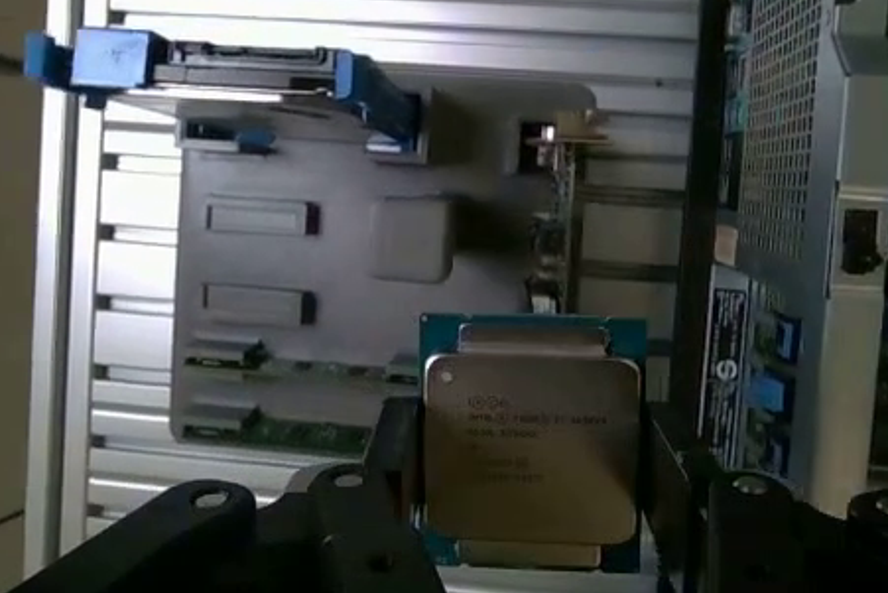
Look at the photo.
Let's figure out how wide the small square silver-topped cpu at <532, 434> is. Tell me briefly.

The small square silver-topped cpu at <532, 434>: about 3.7 cm.

